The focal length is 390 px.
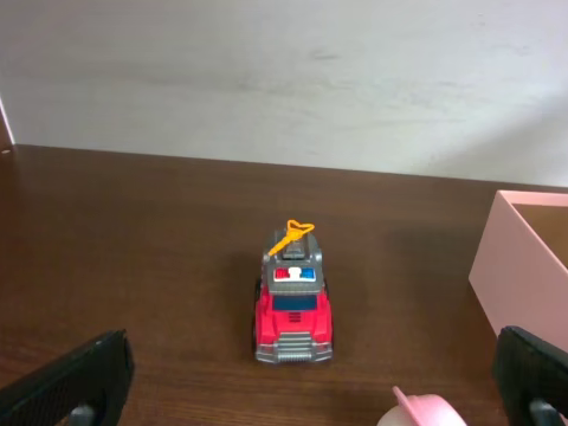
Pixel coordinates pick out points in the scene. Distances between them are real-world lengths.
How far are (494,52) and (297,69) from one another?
278 mm

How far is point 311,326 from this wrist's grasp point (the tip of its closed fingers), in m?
0.191

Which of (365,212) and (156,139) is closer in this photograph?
(365,212)

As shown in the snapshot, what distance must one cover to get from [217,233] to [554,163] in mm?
526

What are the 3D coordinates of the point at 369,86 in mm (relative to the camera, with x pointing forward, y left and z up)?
(561, -128, 187)

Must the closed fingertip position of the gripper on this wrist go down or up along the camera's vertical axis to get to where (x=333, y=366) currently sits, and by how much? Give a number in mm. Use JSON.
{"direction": "down", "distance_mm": 84}

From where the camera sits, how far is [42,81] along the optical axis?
0.641 metres

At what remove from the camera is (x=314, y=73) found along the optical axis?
1.854 ft

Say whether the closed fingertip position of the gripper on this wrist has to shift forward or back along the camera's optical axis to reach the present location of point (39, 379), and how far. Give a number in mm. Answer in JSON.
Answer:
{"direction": "back", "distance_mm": 24}

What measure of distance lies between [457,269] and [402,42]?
326 mm

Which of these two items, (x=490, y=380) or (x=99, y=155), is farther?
(x=99, y=155)

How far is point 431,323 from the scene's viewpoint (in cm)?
32.9

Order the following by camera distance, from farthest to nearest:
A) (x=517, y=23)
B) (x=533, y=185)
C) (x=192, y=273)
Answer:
1. (x=533, y=185)
2. (x=517, y=23)
3. (x=192, y=273)

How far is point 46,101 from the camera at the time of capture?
0.657 metres

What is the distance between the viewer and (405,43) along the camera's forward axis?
0.524 m

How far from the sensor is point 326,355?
28.4 cm

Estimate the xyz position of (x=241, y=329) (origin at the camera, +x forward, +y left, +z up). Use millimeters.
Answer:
(326, 35, -98)

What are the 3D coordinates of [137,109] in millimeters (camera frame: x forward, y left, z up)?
(639, 234, 167)

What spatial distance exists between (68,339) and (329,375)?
210mm

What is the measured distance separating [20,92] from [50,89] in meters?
0.053

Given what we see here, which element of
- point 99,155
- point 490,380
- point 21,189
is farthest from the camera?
point 99,155

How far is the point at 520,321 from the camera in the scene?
277mm

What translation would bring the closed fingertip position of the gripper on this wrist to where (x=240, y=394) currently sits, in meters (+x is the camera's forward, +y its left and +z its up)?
(0.178, 0.037, -0.094)

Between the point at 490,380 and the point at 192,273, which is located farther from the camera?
the point at 192,273

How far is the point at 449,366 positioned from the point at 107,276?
322 mm

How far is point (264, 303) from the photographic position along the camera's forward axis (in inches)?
11.46

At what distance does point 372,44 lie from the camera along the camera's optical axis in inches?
20.95
